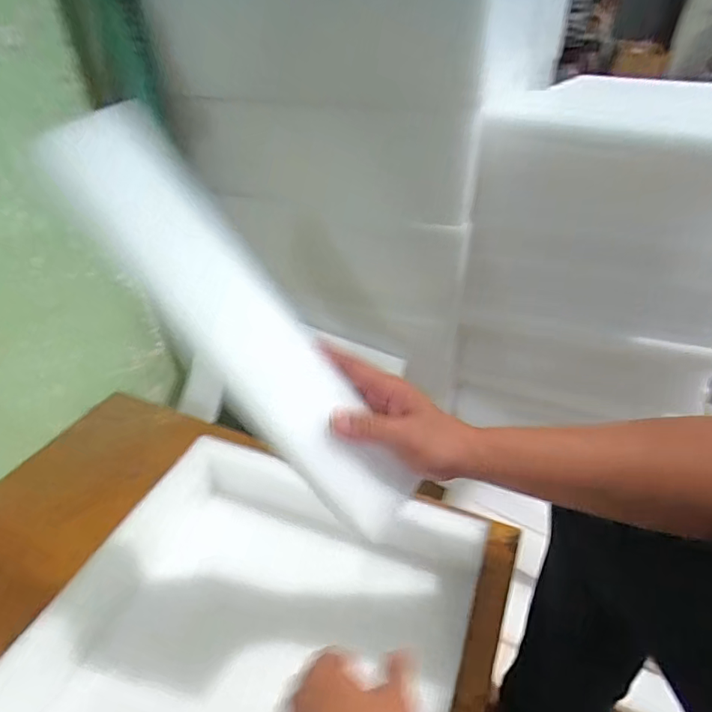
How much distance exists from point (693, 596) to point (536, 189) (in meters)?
0.586

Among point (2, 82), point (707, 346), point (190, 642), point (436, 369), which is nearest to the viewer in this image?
point (190, 642)

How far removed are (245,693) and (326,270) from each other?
0.726 meters

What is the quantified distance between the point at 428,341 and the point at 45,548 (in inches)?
27.03

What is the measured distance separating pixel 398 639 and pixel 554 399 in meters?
0.554

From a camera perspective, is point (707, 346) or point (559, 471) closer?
point (559, 471)

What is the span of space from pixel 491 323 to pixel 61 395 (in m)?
0.785

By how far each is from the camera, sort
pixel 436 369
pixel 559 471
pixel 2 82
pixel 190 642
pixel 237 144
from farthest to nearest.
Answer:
1. pixel 436 369
2. pixel 237 144
3. pixel 2 82
4. pixel 190 642
5. pixel 559 471

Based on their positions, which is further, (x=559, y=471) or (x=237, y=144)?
(x=237, y=144)

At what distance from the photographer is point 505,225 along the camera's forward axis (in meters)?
0.827

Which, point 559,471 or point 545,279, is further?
point 545,279

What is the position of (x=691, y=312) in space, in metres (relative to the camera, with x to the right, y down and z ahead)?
(0.508, -0.066, 0.729)

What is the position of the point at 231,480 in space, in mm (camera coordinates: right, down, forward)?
(-174, 174, 671)

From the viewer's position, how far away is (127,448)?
0.833 metres

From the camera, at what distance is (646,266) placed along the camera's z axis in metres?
0.706

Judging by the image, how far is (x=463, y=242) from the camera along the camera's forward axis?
891 mm

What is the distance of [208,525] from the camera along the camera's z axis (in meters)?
0.631

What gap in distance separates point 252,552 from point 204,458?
14.2 centimetres

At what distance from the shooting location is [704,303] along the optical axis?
717 mm

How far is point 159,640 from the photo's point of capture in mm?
554

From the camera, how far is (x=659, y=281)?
0.713 metres

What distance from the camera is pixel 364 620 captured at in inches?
23.39

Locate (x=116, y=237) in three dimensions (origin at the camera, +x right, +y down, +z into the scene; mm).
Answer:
(-166, -82, 333)
